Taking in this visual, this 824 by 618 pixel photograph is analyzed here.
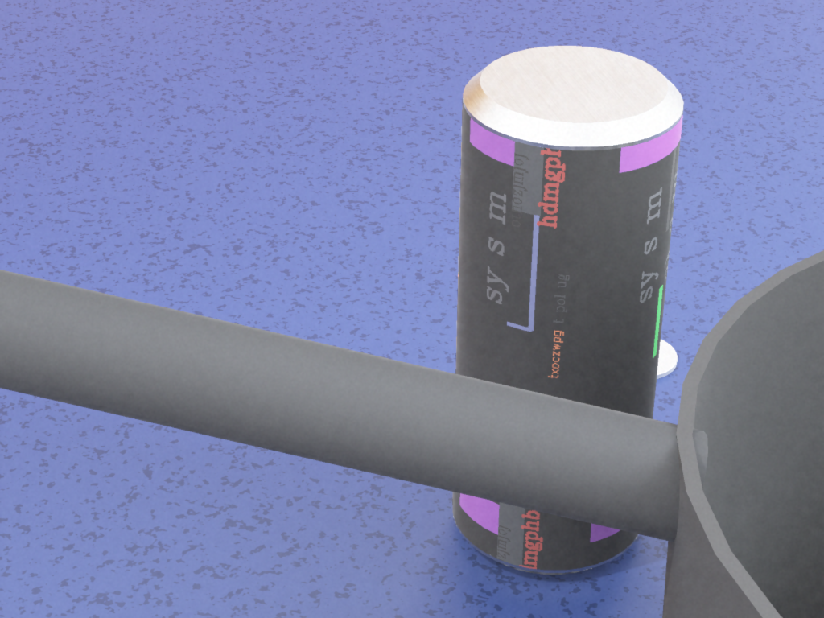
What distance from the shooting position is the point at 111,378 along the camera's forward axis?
317 mm

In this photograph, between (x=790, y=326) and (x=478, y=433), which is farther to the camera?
(x=790, y=326)

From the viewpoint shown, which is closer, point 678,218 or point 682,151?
point 678,218

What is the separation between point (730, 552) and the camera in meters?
0.293

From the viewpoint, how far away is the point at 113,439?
514 millimetres

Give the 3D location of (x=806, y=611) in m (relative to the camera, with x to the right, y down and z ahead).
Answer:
(0.100, 0.077, 0.436)

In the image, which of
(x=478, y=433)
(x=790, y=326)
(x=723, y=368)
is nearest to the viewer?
(x=478, y=433)

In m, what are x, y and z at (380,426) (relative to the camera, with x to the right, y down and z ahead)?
(-0.006, 0.022, 0.316)

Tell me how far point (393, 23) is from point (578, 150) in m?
0.414

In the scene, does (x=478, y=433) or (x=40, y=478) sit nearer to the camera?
(x=478, y=433)

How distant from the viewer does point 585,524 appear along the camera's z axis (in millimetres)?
450

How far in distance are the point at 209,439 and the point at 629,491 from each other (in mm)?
221

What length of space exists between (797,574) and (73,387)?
0.199 meters

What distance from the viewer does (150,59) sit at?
29.71 inches

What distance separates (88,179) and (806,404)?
13.59 inches

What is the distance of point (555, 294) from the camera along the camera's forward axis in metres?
0.412

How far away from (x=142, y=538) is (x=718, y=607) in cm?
22.0

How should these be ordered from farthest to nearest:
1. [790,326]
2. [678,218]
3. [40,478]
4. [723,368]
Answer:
[678,218]
[40,478]
[790,326]
[723,368]

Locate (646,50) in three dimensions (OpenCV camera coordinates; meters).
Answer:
(0.105, -0.116, 0.768)

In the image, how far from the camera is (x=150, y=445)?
0.512m

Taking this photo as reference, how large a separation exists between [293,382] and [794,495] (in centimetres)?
15.0

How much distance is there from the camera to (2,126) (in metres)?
0.696

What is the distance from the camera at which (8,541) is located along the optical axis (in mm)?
473
